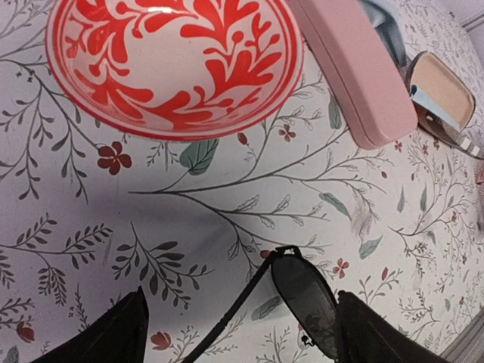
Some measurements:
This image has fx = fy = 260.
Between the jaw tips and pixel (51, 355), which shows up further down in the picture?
In the picture, pixel (51, 355) appears further down.
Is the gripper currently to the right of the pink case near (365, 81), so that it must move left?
No.
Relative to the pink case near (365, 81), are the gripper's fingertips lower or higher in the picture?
In the picture, the gripper's fingertips appear lower than the pink case near (365, 81).
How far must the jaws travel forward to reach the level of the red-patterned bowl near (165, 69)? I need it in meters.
Something like 0.082 m.
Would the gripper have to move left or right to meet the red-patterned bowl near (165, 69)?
Easy: left.
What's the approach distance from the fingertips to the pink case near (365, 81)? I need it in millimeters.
The pink case near (365, 81): 119 mm.
